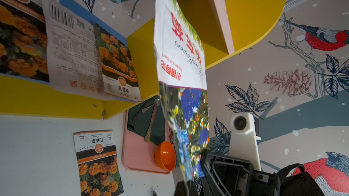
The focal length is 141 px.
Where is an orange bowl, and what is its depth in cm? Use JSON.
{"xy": [166, 156], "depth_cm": 59.9}
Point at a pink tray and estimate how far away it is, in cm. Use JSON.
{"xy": [137, 156], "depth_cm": 50.3}
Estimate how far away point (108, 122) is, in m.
0.443
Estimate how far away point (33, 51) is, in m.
0.200
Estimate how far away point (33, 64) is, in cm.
19.5
